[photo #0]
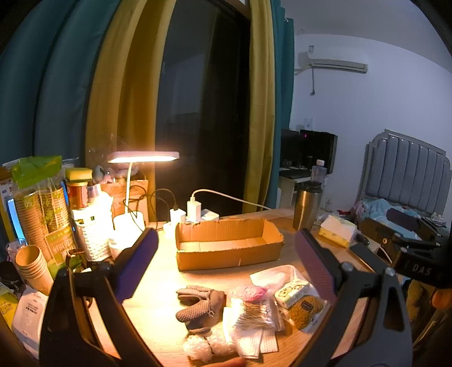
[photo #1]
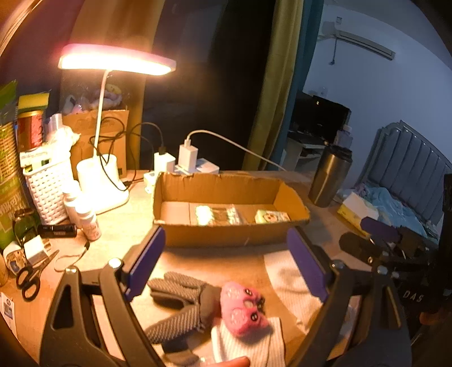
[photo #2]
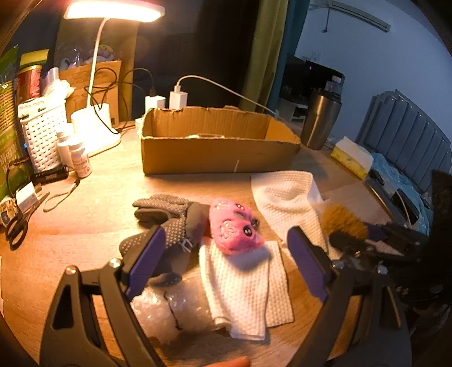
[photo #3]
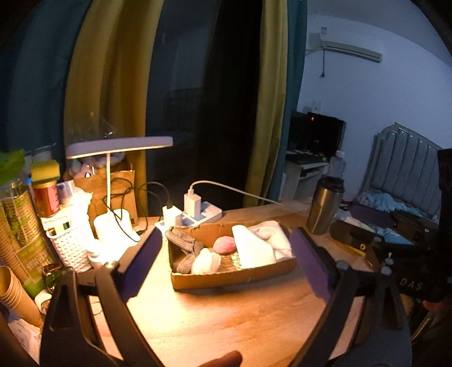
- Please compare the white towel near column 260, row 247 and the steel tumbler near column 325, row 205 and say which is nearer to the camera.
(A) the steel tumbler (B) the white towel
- B
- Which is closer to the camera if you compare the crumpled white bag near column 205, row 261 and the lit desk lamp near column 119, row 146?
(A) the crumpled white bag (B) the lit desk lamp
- B
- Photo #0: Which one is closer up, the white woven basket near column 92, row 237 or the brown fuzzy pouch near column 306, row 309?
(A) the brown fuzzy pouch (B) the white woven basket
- A
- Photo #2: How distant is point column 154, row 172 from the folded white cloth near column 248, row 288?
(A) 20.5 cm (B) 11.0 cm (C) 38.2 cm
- A
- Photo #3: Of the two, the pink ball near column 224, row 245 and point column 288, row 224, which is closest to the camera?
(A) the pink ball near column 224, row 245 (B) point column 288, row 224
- A
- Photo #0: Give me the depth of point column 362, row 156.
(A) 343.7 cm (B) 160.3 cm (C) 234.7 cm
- B
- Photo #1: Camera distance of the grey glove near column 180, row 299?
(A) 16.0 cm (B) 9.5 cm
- A
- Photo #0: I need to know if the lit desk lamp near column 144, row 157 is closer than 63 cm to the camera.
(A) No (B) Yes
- B
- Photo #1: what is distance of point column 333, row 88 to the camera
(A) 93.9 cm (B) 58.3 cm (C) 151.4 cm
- C
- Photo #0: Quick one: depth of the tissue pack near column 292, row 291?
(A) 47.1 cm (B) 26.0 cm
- B
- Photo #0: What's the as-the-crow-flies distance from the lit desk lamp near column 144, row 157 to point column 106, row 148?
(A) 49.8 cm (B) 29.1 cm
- B
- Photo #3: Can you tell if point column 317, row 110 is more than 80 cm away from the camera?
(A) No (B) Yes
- B
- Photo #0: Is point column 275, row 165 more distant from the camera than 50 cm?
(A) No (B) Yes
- B
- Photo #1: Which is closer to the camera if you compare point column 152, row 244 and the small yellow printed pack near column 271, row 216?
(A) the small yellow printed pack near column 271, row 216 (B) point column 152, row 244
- B
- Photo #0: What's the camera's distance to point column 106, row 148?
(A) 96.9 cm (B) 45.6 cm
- B
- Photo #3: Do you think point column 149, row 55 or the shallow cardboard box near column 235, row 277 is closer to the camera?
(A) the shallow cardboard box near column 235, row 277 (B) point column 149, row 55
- A
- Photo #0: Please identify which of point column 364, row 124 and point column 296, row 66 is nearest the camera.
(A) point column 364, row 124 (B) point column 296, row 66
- A
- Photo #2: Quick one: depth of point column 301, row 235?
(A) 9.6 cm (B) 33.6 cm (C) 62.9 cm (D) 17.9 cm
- A
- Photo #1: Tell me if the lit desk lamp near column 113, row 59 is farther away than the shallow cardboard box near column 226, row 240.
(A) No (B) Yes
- A
